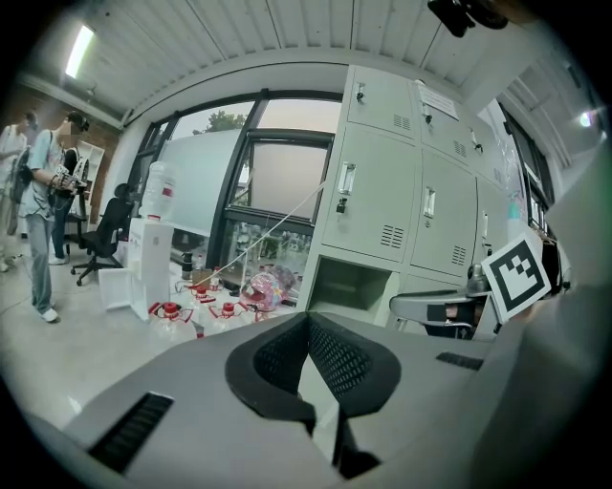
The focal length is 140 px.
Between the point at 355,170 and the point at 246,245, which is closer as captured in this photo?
the point at 355,170

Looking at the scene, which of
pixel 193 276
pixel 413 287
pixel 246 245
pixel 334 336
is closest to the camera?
pixel 334 336

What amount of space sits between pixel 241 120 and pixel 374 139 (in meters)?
1.80

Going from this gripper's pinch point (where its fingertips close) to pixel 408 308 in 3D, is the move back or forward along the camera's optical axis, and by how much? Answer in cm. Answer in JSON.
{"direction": "forward", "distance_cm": 4.3}

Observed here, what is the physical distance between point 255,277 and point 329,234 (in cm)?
80.5

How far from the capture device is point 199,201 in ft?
4.55

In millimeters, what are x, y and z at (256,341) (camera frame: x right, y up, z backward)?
(-26, -52, -66)

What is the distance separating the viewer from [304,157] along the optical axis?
4.222 feet

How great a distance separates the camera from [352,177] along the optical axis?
0.42 metres

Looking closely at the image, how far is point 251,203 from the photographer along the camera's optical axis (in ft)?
4.49

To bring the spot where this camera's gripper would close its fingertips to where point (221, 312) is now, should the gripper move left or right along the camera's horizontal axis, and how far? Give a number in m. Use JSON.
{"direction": "left", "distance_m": 0.477}

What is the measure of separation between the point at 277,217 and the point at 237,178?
0.62 metres

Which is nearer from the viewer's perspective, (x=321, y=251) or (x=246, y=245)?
(x=321, y=251)

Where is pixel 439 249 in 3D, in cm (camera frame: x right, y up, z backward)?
(45.0, -2.1, -38.4)

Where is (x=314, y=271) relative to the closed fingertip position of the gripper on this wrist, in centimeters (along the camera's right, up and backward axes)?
(1.9, -3.4, -32.8)

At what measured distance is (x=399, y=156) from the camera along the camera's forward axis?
402mm

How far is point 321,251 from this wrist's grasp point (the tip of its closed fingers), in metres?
0.33

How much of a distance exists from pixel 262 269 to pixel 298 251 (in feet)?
1.33

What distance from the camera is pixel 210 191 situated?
136.8 cm

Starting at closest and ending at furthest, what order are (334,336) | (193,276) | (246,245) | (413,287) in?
(334,336) < (413,287) < (193,276) < (246,245)

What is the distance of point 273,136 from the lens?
1.24 metres

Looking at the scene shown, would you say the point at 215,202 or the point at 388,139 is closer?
the point at 388,139

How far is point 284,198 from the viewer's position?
1.32 meters

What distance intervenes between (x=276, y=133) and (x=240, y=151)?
16.17 inches

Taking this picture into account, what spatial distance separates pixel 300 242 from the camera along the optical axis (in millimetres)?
1333

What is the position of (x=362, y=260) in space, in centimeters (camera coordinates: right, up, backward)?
(17.3, -5.1, -41.8)

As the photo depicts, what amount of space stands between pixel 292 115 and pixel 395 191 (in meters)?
1.61
